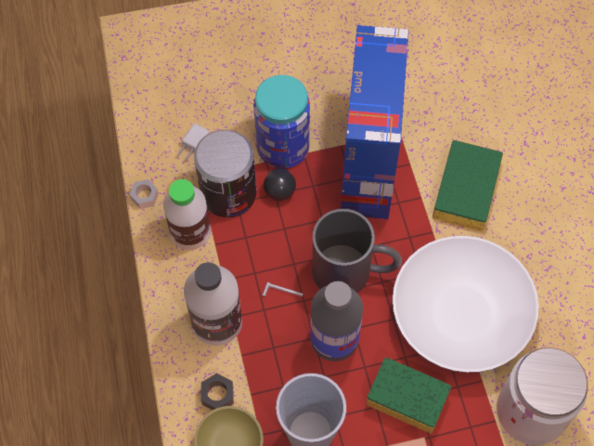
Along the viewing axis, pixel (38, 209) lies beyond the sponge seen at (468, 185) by 0.7 meters.
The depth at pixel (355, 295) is 1.3 meters.
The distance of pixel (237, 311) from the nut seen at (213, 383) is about 0.1 meters.
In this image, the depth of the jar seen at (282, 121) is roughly 1.4 meters.
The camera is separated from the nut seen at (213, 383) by 1.3 meters.
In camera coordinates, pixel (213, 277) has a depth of 1.3 meters.
